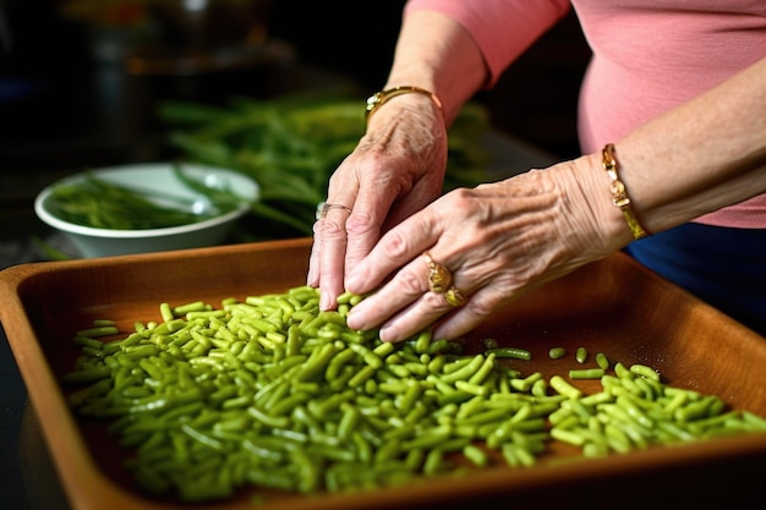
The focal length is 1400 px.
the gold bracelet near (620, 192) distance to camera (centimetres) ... 84.5
